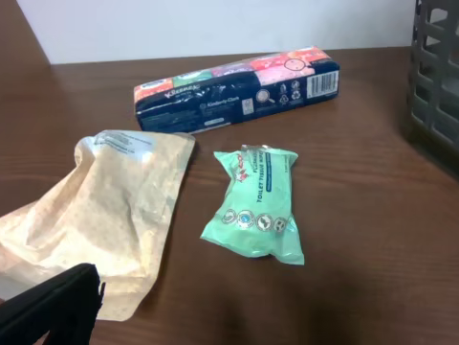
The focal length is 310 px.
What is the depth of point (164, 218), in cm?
29.4
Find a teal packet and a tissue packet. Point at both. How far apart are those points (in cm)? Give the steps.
Teal packet: pixel (251, 228), depth ≈ 24.7 cm
Tissue packet: pixel (235, 92), depth ≈ 38.7 cm
Gap in the image plane ≈ 14.5 cm
Depth gap = 38.7 − 24.7 = 14.0 cm
Total distance = √(gap in the image plane² + depth gap²) = √(14.5² + 14.0²) = 20.2 cm
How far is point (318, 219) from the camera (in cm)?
28.8
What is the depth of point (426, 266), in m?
0.243
